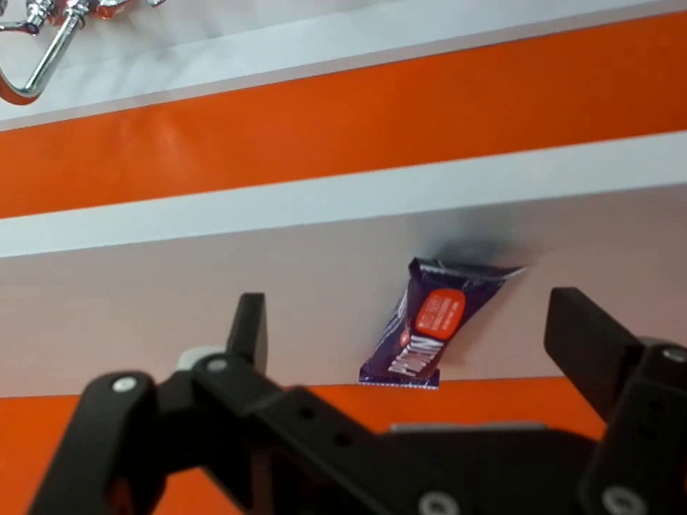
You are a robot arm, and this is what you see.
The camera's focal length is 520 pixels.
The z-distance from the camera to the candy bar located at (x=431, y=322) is 24.1 cm.
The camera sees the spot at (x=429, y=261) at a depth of 23.7 cm.
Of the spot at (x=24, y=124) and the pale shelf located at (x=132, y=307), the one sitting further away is the spot at (x=24, y=124).
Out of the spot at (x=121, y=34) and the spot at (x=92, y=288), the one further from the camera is the spot at (x=121, y=34).
